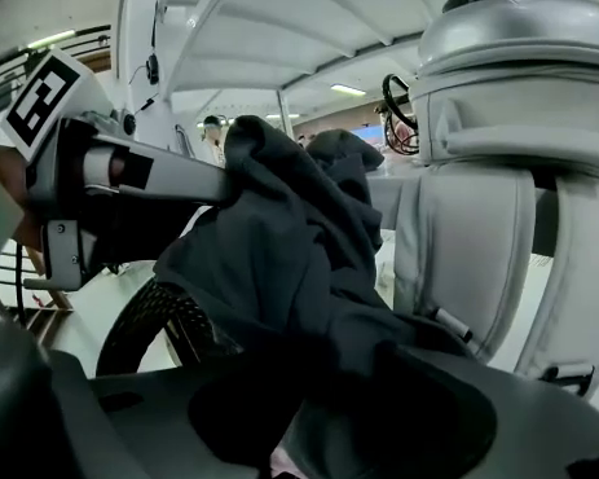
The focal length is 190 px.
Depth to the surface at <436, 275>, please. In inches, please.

4.4

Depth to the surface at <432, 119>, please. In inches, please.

5.5

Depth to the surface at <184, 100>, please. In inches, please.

118.2

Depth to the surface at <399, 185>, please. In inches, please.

5.7

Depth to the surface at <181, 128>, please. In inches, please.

25.9

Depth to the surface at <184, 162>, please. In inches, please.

4.5

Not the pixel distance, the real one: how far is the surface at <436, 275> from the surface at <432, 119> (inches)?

5.7

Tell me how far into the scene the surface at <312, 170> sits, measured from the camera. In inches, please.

4.4

